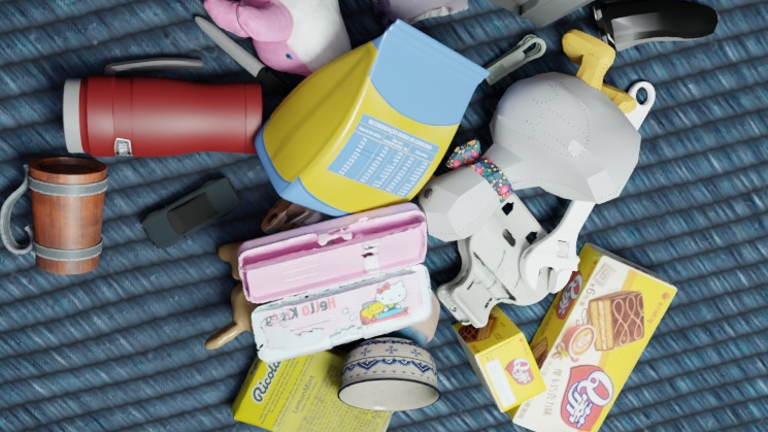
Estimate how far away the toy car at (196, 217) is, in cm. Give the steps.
Edge pixels: (147, 236), (235, 188)
Real span across the view ~ 11.1 cm
Span in the image = sqrt((235 - 147)**2 + (236 - 188)**2) = 100 px
Focal length ~ 950 px
Depth = focal length * real span / span in the image = 950 * 11.1 / 100 = 105.5 cm
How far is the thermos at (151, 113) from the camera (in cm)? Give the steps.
Edge pixels: (62, 110), (262, 103)
Real span across the view ~ 21.1 cm
Span in the image = sqrt((262 - 62)**2 + (110 - 103)**2) = 200 px
Depth = focal length * real span / span in the image = 950 * 21.1 / 200 = 100.2 cm
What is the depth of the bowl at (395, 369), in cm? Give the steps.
Edge pixels: (340, 377), (438, 377)
Real span across the view ~ 11.0 cm
Span in the image = 438 - 340 = 98 px
Depth = focal length * real span / span in the image = 950 * 11.0 / 98 = 106.6 cm
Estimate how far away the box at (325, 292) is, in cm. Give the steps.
Edge pixels: (242, 289), (428, 242)
Real span across the view ~ 20.4 cm
Span in the image = sqrt((428 - 242)**2 + (289 - 242)**2) = 192 px
Depth = focal length * real span / span in the image = 950 * 20.4 / 192 = 100.9 cm
